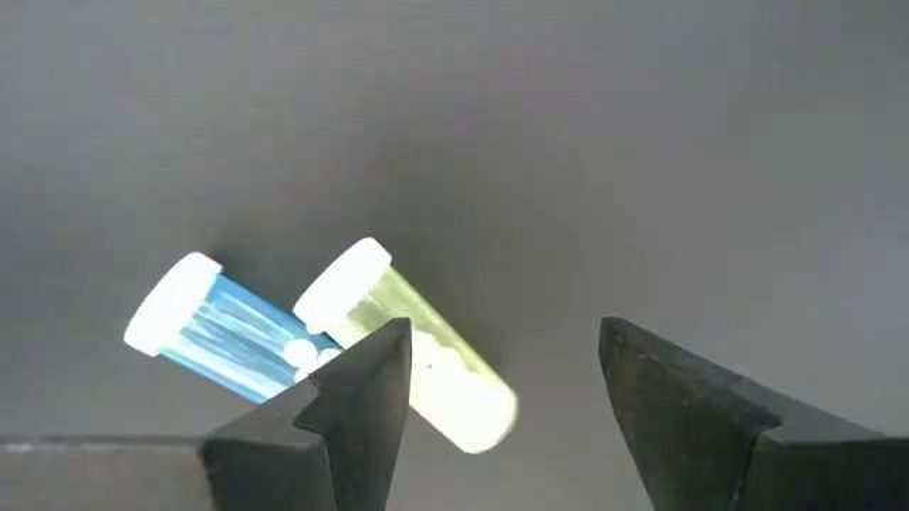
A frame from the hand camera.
> In image terms, is the needed movement of the blue bottle at x=213, y=330 to the left or to the right to align it with the gripper? Format: JSON
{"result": "right"}
> Left or right: which way does the blue bottle at x=213, y=330 travel to reach the yellow bottle at x=425, y=372 in this shot? Format: JSON
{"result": "right"}
> Up or down: which image direction moves the gripper away from the yellow bottle at x=425, y=372? Format: JSON
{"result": "up"}
